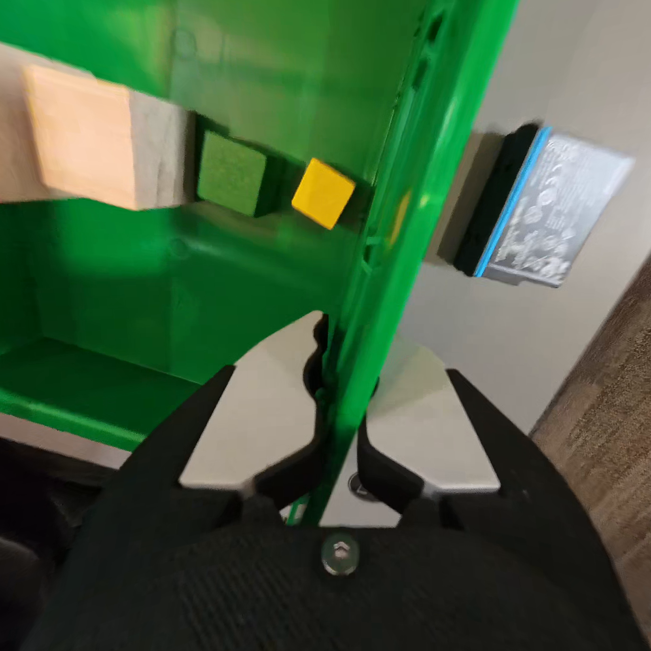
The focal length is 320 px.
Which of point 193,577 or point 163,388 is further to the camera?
point 163,388

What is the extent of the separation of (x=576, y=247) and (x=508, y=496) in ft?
0.359

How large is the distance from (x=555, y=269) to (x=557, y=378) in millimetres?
73

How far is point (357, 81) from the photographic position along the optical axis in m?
0.129

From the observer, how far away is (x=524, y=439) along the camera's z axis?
0.072 meters

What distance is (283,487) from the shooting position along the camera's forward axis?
6.9 centimetres

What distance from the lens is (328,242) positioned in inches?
6.23

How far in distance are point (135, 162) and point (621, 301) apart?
1059mm

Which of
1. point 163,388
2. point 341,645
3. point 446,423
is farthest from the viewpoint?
point 163,388

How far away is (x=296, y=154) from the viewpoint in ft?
0.475

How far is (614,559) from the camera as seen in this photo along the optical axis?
1.159 meters

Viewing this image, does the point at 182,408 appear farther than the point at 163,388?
No

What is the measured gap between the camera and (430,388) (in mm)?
88

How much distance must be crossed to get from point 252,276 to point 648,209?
181mm

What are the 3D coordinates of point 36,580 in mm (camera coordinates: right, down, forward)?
(-256, 227, 292)

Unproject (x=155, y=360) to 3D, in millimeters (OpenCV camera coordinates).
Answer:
(-107, 22, 208)

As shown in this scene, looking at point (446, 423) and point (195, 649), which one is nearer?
point (195, 649)

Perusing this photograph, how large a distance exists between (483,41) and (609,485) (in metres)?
1.477

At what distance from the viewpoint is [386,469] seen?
68 mm

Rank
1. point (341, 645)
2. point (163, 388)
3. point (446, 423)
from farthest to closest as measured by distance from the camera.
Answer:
point (163, 388) > point (446, 423) > point (341, 645)

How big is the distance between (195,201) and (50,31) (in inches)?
3.27

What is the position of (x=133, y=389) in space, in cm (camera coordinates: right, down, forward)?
(-11.4, 3.9, 19.6)

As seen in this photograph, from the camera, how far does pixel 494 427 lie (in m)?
0.075
